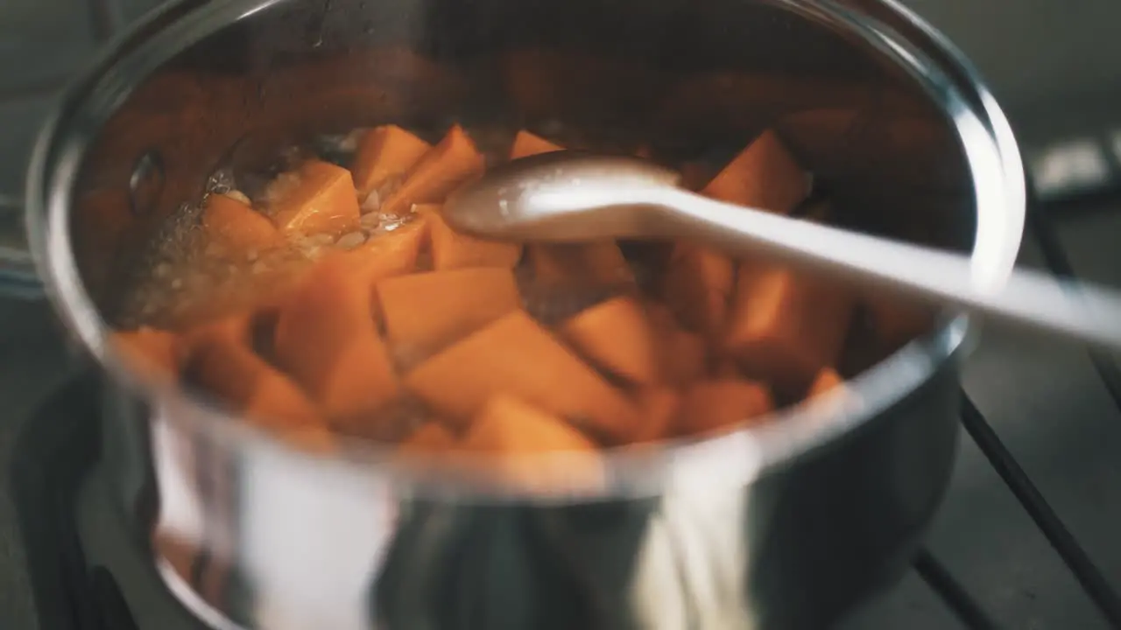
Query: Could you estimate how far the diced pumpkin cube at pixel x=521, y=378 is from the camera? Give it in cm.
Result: The depth is 39.5 cm.
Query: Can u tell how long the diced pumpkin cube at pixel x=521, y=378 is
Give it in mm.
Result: Probably 47 mm.
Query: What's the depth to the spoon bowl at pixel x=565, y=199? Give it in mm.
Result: It's about 422 mm away.
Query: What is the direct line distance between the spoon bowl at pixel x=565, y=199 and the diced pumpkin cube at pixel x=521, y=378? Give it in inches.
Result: I'd say 2.0 in.
